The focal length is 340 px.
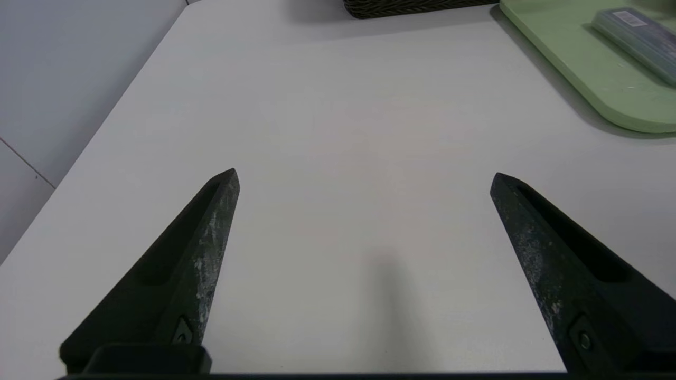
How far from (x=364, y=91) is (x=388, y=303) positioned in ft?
0.667

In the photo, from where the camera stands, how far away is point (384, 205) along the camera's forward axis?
8.71 inches

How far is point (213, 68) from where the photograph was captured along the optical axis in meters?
0.381

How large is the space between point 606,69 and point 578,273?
304 millimetres

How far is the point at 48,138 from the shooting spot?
0.929ft

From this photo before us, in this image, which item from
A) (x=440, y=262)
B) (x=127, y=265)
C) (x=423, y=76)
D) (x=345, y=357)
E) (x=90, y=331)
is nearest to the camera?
(x=90, y=331)

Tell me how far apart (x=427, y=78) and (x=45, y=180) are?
0.339m

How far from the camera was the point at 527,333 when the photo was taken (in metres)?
0.159

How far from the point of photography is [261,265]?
20.1 centimetres

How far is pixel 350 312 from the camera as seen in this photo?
17.5 centimetres

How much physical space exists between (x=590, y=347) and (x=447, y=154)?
7.29 inches

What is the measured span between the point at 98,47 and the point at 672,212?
0.498m

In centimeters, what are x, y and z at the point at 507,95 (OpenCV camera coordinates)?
(14.4, -8.1, 28.6)

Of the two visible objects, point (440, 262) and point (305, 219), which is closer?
point (440, 262)

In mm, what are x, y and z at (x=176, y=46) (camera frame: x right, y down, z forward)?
(-208, -187, 434)

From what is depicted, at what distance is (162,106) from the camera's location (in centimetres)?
33.7

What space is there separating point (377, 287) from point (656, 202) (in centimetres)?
17.3

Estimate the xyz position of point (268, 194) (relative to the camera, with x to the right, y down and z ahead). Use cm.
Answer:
(-4.8, 0.2, 23.9)

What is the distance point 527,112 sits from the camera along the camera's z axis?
269 millimetres

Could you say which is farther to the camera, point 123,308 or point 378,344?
point 378,344

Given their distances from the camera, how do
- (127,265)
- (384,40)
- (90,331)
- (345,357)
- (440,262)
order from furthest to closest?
1. (384,40)
2. (127,265)
3. (440,262)
4. (345,357)
5. (90,331)

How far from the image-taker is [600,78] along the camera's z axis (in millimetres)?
283

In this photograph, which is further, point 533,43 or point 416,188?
point 533,43
